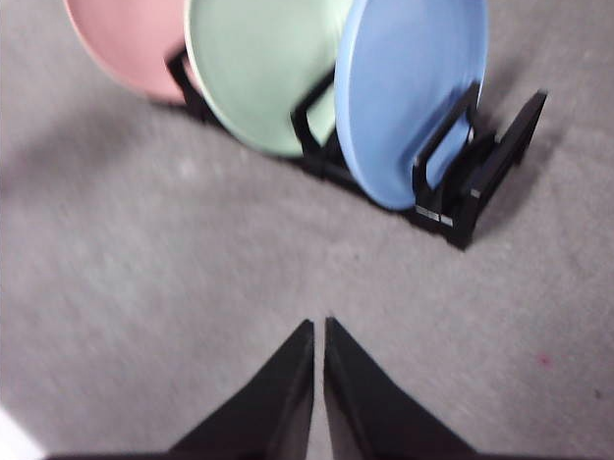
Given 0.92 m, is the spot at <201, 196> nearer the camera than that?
yes
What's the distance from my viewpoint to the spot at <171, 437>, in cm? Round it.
about 32 cm
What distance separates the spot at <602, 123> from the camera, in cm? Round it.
about 41 cm
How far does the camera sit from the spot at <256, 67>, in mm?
about 410 mm
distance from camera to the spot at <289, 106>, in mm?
about 425 mm
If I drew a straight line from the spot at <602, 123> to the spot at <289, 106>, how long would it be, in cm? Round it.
about 30 cm
